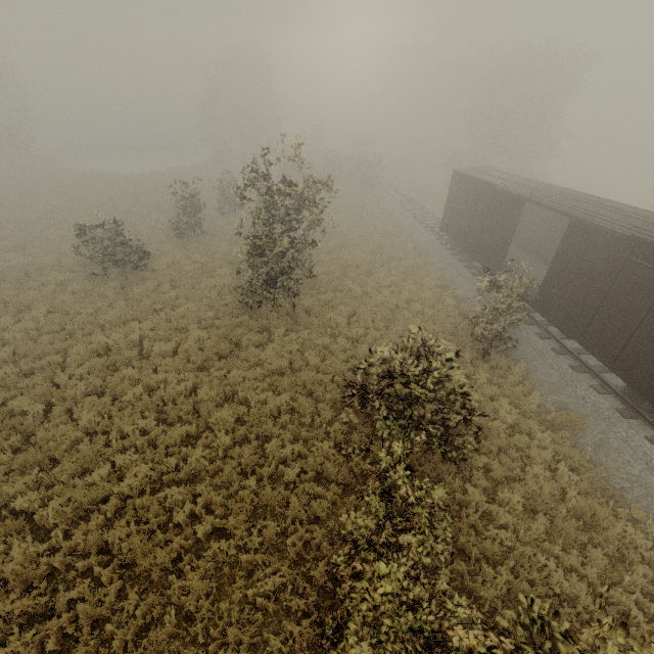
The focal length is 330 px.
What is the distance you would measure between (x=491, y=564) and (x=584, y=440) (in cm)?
489

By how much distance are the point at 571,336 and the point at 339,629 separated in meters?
11.1

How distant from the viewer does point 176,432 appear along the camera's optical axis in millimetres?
8945

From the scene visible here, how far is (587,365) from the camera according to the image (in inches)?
456

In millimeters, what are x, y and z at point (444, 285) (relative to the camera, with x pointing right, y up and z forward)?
(6502, 2300, 18172)

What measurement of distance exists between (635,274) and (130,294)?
18.7 m

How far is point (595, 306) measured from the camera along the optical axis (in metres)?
10.4

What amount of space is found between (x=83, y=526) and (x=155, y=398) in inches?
142

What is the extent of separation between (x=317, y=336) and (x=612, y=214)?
10775 mm

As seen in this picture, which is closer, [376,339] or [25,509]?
[25,509]

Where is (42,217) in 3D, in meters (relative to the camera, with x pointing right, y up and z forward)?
(-21.79, 8.41, 25.03)

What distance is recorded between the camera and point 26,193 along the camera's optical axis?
100 feet

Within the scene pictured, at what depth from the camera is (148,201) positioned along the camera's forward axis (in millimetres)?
30172

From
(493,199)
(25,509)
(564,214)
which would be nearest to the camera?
(25,509)

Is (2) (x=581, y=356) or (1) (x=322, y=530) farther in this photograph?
(2) (x=581, y=356)

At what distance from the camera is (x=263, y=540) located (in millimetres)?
7039

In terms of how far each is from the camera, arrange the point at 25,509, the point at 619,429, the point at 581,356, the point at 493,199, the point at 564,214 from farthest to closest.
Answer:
1. the point at 493,199
2. the point at 581,356
3. the point at 564,214
4. the point at 619,429
5. the point at 25,509

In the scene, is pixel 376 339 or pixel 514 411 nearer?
pixel 514 411

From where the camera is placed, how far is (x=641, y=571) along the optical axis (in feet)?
22.3

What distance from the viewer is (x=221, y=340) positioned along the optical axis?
12.5 m

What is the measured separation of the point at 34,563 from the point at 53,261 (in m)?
17.1
